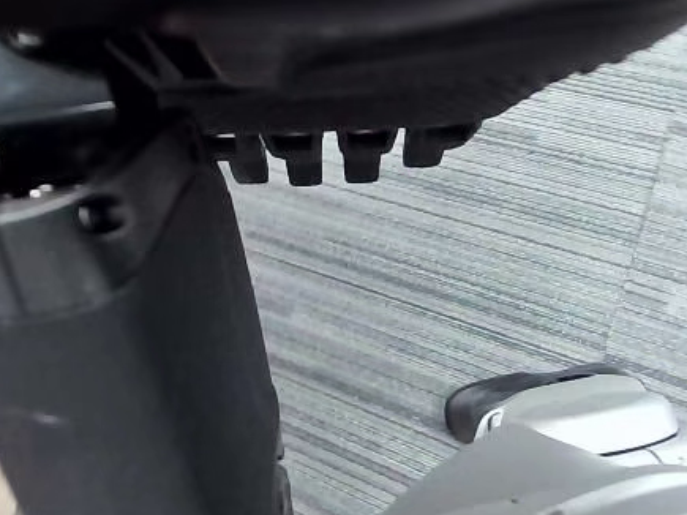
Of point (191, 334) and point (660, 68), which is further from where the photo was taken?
point (660, 68)

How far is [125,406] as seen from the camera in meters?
0.058

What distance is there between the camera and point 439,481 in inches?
7.72

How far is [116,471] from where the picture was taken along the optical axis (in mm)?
61

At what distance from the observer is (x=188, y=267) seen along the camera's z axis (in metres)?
0.063

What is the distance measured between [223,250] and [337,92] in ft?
0.093

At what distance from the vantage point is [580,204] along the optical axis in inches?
22.86

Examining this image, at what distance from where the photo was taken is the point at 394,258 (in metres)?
0.593

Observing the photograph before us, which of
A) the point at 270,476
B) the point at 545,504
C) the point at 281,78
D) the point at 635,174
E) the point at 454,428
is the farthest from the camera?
the point at 635,174

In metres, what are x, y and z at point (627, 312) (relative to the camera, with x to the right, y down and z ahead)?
(0.310, 0.060, 0.550)

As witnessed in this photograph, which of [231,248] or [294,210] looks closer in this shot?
[231,248]

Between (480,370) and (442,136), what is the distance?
0.503 meters

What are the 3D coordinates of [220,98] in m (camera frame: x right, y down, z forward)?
(-0.017, -0.022, 0.064)

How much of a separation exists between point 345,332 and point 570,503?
452 millimetres

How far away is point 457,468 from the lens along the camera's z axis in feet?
0.668

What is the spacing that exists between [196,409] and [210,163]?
0.119ft

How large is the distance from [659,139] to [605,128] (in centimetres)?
5.9

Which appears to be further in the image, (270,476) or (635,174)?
(635,174)

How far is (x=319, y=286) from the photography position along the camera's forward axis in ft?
1.956

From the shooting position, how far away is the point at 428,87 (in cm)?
6.6

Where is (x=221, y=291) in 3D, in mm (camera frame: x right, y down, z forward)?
(-19, 5, 71)

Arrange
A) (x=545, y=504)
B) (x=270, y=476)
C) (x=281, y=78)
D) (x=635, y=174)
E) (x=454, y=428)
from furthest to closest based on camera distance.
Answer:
(x=635, y=174) → (x=454, y=428) → (x=545, y=504) → (x=270, y=476) → (x=281, y=78)
